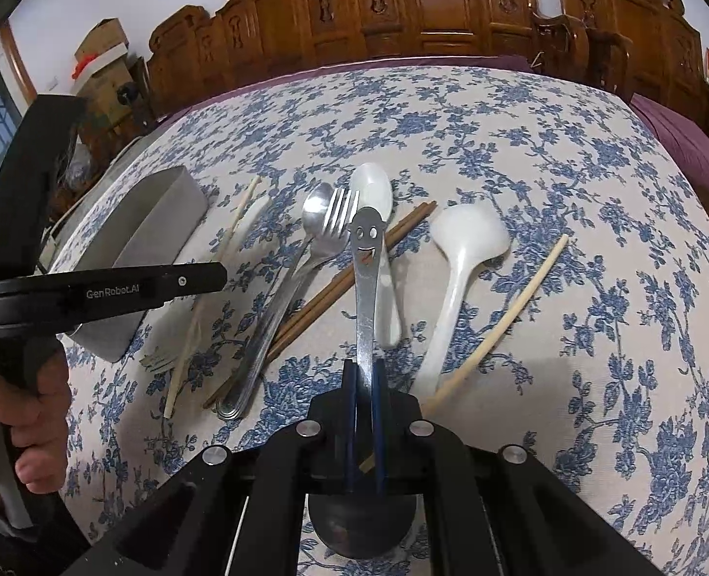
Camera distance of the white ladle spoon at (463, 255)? 16.5 centimetres
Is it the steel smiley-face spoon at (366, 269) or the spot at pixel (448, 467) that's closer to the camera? the spot at pixel (448, 467)
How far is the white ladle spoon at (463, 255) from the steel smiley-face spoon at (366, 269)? 6.0 centimetres
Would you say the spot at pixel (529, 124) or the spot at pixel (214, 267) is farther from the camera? the spot at pixel (529, 124)
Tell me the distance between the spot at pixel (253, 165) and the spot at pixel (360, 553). 36.5 centimetres
